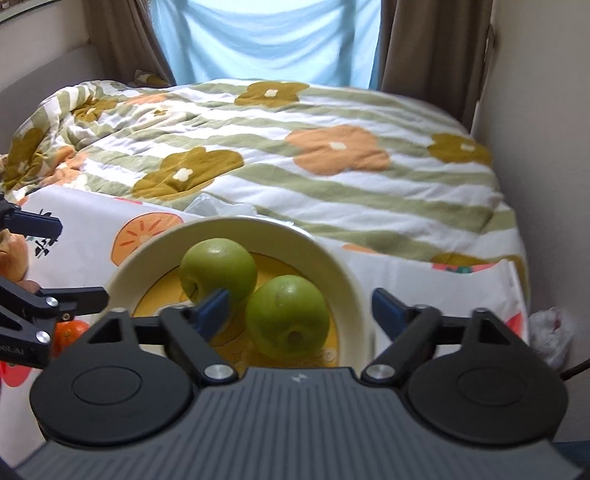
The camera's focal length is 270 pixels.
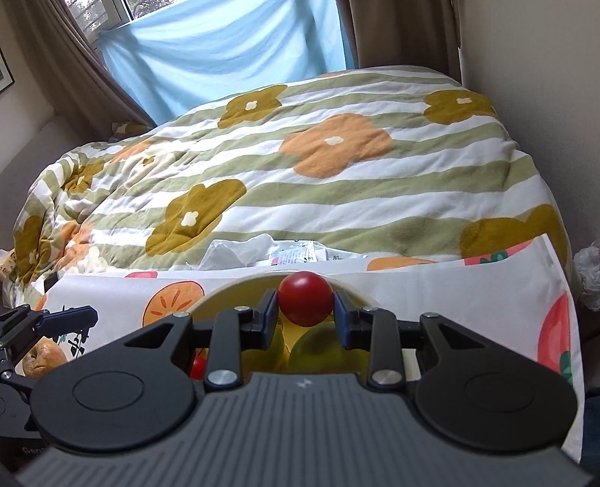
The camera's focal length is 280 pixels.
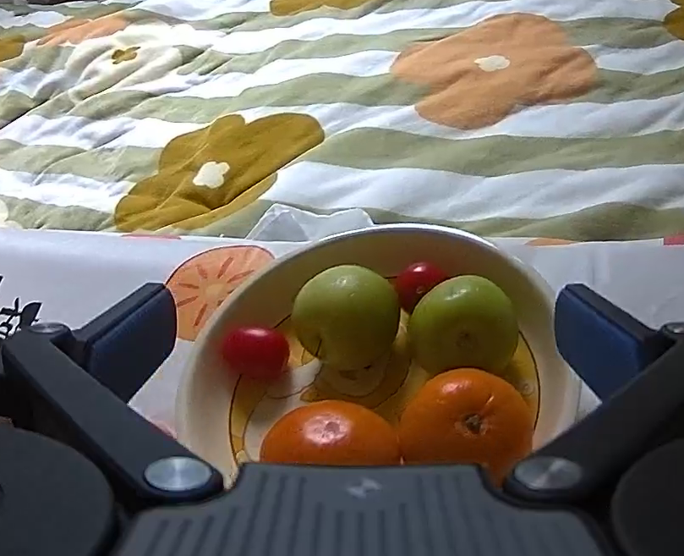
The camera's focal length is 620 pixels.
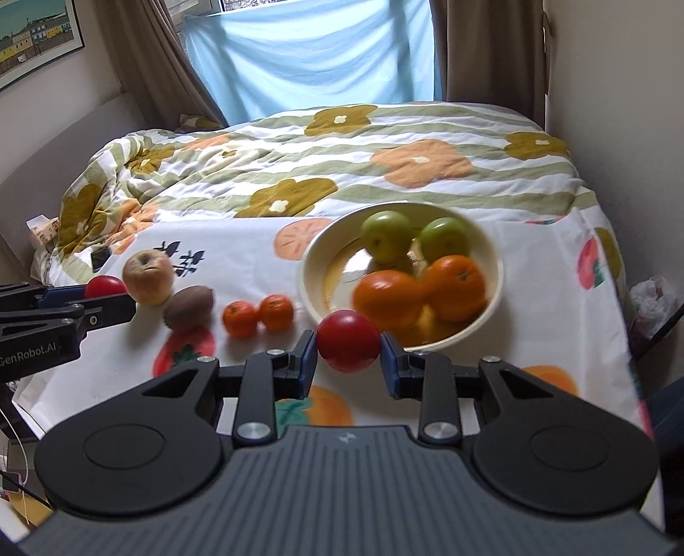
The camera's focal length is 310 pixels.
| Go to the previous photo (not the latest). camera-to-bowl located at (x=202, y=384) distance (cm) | 33.7 |
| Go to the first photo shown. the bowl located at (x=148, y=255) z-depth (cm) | 20.7 |
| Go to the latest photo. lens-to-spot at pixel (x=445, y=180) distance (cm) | 78.8 |
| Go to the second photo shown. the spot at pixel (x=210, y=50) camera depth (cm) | 117.4 |
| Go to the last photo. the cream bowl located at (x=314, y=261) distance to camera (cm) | 33.8 |
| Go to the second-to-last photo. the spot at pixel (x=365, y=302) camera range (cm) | 32.0 |
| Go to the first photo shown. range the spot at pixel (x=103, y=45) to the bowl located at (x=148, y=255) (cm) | 185.1 |
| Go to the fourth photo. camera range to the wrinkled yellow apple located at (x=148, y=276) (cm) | 33.0 |
